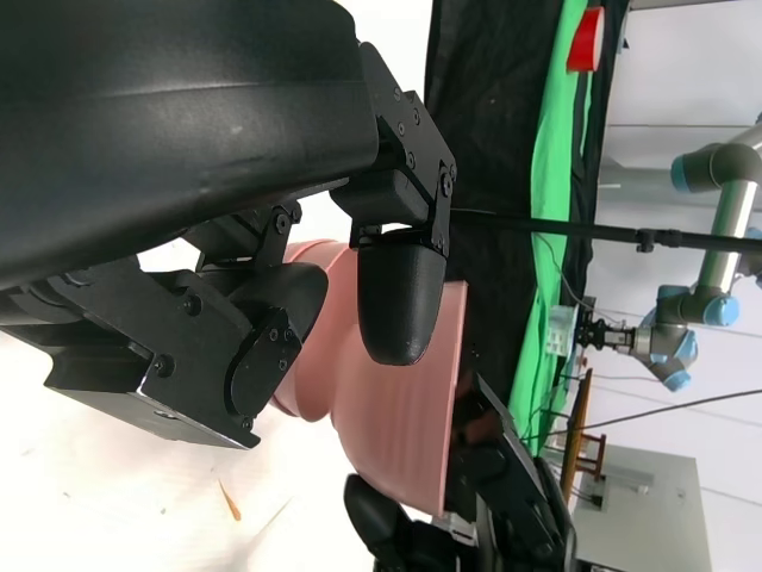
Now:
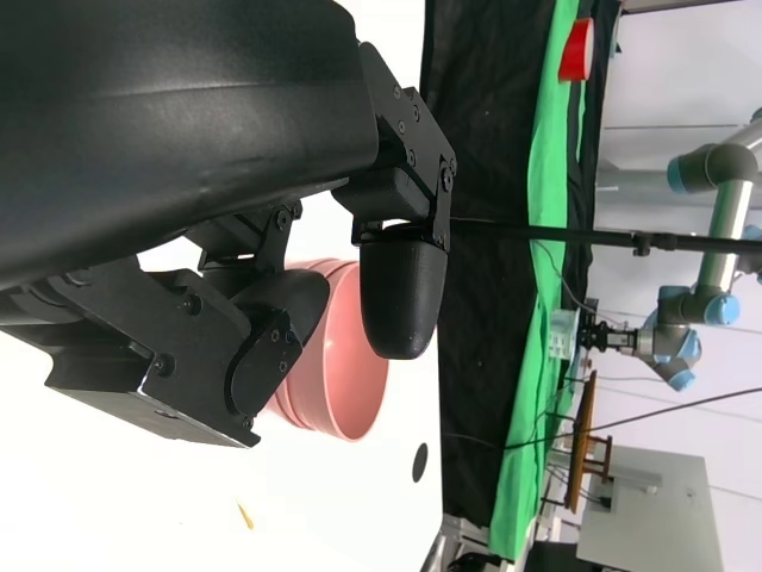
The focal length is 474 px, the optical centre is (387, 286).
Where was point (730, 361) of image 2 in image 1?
[726, 363]
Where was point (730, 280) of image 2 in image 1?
[730, 281]
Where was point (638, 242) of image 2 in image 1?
[642, 238]
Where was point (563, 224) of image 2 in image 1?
[565, 218]
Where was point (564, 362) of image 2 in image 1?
[561, 359]
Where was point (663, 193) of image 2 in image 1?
[666, 192]
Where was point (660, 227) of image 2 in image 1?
[661, 225]
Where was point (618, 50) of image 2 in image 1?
[625, 45]
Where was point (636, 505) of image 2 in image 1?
[627, 504]
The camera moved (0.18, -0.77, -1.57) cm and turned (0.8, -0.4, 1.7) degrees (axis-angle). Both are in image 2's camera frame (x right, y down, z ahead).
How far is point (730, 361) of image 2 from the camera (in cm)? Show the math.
Match in image 1: (726, 363)
Lens distortion: small
Without the rotation = (726, 363) rotated by (-0.8, 0.4, -1.7) degrees = (734, 360)
Parallax in x = 734 - 730 = 4 px, too small to triangulate
Depth by eye: about 171.6 cm
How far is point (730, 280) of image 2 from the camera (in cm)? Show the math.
Match in image 1: (730, 281)
Lens distortion: small
Without the rotation = (730, 281) rotated by (-0.8, 0.4, -1.7) degrees = (735, 277)
Parallax in x = 735 - 730 = 5 px, too small to triangulate
Depth by eye: about 113.8 cm
